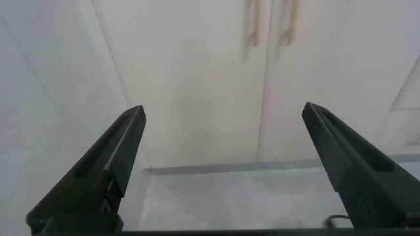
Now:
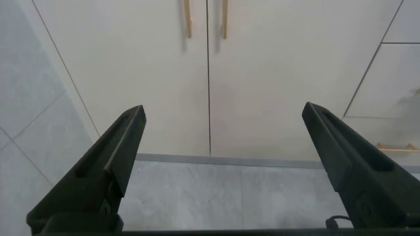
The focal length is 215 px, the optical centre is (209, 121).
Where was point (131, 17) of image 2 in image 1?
[198, 28]
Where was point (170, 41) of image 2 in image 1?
[233, 50]
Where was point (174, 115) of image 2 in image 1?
[225, 122]
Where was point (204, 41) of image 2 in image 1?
[266, 48]
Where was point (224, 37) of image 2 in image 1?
[288, 43]
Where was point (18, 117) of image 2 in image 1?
[86, 137]
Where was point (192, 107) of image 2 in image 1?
[245, 113]
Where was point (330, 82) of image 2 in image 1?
[377, 79]
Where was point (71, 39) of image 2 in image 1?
[132, 54]
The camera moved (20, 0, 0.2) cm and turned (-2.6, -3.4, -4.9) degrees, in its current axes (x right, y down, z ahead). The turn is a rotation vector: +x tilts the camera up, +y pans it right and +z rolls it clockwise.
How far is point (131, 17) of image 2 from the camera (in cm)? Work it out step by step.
Same point in image 1: (198, 28)
Lens distortion: small
With the camera's turn undone = (198, 28) rotated by (2.6, 3.4, 4.9) degrees = (219, 16)
Disparity in x = 219 - 131 = 88 px
Pixels from centre = 219 - 209 = 10 px
Depth = (focal length * move right - pixels from centre * move ahead) / disparity = (215 * 20 - 10 * 0.2) / 88 = (4300 - 2) / 88 = 4298 / 88 = 48.8 cm
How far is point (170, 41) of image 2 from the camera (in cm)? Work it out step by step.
Same point in image 1: (233, 50)
Lens distortion: small
With the camera's turn undone = (233, 50) rotated by (2.6, 3.4, 4.9) degrees = (253, 41)
Disparity in x = 253 - 170 = 83 px
Pixels from centre = 253 - 209 = 44 px
Depth = (focal length * move right - pixels from centre * move ahead) / disparity = (215 * 20 - 44 * 0.2) / 83 = (4300 - 8.8) / 83 = 4291.2 / 83 = 51.7 cm
